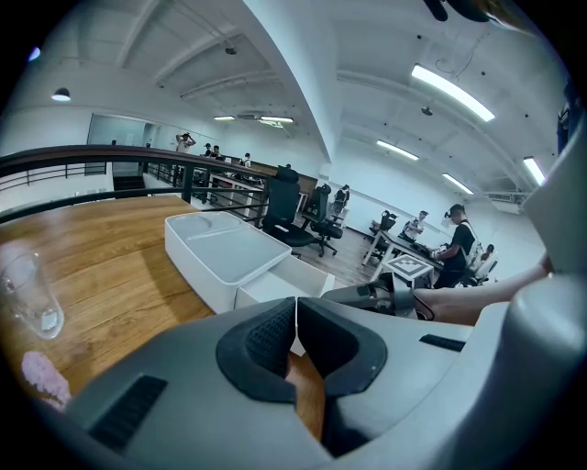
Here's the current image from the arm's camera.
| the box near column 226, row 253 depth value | 0.8 ft |
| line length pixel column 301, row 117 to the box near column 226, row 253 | 17.0 ft |
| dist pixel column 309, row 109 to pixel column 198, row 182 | 8.8 ft |
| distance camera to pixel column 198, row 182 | 8.8 ft |
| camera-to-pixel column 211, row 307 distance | 0.7 ft |
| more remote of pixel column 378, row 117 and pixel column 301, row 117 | Pixel column 301, row 117 |
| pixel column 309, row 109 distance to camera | 5.6 ft |
